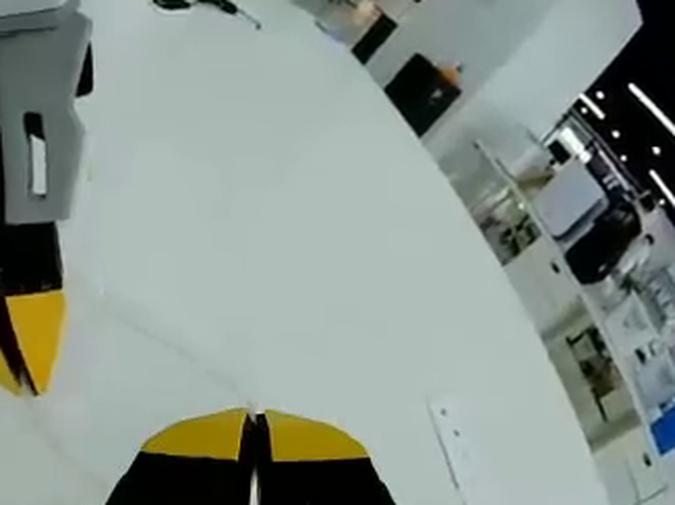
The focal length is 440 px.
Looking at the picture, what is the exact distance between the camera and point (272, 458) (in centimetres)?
8.7

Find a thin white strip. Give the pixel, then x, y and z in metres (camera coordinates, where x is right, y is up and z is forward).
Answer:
(450, 441), at (0.146, -0.232, 0.492)

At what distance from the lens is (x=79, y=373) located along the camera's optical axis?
243 mm

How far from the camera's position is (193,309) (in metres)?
0.350

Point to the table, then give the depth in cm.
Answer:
(270, 208), 52.3 cm

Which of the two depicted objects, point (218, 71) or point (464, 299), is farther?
point (464, 299)

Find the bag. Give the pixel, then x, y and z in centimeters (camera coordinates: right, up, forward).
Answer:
[139,342], at (-14.2, -7.0, 29.3)

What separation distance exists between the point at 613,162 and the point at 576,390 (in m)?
2.890

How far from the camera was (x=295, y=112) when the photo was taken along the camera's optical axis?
779mm

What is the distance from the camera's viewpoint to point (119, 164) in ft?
1.252

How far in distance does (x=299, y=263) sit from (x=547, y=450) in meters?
0.597

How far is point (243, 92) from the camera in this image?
0.682 m

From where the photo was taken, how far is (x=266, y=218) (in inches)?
19.81

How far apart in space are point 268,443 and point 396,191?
0.819m

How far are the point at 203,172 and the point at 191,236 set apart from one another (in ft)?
0.354

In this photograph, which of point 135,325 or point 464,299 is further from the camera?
point 464,299

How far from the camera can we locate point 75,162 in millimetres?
112

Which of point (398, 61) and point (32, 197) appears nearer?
point (32, 197)

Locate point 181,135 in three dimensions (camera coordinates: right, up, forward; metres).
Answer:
(-0.184, 0.139, 0.483)

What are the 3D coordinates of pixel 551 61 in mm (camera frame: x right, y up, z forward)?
(1580, 1260, 2615)
